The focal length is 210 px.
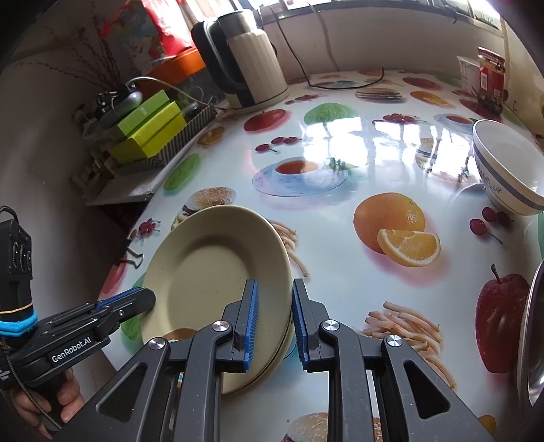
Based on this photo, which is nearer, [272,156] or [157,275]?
[157,275]

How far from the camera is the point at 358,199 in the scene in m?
0.181

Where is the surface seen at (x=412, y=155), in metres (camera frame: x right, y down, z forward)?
(0.158, -0.085, 0.186)

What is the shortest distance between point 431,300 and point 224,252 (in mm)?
160

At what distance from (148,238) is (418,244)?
0.326 metres

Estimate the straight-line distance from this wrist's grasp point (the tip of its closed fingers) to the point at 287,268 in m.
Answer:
0.019

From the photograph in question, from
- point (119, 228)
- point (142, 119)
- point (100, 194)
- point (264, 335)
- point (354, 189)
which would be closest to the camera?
point (264, 335)

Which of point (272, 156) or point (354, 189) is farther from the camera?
point (272, 156)

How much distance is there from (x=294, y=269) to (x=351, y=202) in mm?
80

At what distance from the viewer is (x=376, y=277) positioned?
137 millimetres

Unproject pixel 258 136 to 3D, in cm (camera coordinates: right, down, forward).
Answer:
(-2.1, -15.4, 31.5)

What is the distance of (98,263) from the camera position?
0.773m

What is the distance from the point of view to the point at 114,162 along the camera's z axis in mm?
545

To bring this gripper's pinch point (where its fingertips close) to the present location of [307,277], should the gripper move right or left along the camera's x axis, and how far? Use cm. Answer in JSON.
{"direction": "right", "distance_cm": 2.7}

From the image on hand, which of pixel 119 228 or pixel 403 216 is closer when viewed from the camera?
pixel 403 216

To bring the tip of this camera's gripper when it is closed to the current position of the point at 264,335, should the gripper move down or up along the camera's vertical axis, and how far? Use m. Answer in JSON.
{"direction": "down", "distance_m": 0.023}

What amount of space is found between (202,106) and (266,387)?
0.625m

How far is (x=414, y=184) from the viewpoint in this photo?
16.7 centimetres

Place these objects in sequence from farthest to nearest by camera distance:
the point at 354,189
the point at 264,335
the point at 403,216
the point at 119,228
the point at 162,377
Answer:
the point at 119,228
the point at 354,189
the point at 403,216
the point at 264,335
the point at 162,377

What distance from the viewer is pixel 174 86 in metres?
0.428

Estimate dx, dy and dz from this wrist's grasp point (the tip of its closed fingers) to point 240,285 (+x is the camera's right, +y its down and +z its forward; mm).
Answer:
(-22, 1, 11)

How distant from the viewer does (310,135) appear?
0.269 m

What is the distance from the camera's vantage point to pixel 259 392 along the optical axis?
116 mm

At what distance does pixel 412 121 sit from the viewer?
0.221 meters

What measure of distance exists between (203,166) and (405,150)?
297 millimetres

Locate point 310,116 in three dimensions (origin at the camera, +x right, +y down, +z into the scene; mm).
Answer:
(63, -187, 302)

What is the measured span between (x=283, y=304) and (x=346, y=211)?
108mm
